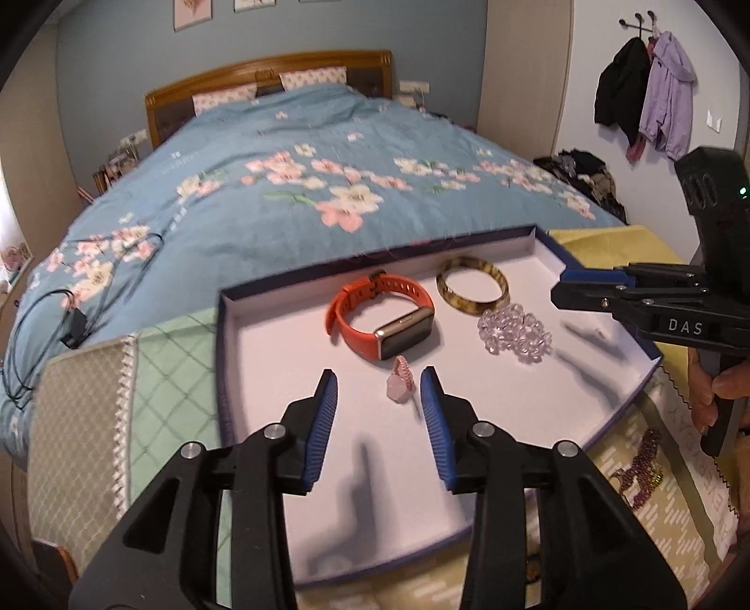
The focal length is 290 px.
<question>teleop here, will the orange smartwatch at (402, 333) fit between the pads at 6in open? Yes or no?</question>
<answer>yes</answer>
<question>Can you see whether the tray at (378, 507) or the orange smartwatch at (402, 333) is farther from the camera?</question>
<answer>orange smartwatch</answer>
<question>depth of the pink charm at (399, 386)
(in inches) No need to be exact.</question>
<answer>6</answer>
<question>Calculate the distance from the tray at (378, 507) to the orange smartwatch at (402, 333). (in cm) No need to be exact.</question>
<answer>10</answer>
